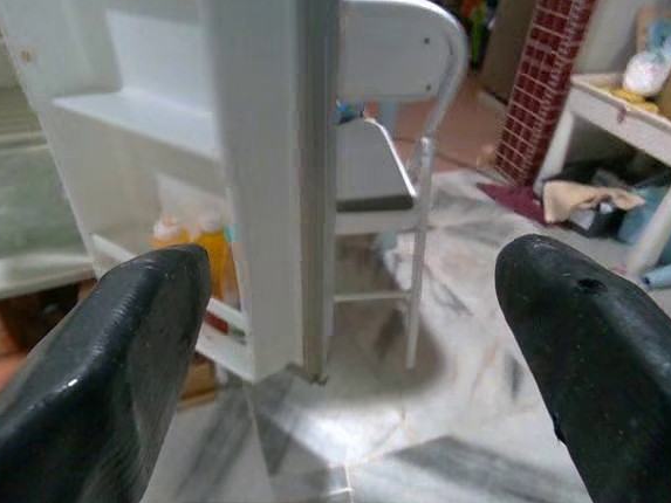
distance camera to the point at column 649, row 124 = 118.9 cm
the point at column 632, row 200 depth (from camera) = 132.2 cm
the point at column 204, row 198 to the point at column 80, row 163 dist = 19.0 cm
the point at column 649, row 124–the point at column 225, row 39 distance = 120.8 cm
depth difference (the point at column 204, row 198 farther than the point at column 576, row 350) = 56.5 cm
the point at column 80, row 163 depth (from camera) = 65.8 cm
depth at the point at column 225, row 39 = 37.5 cm
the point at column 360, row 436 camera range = 93.2 cm
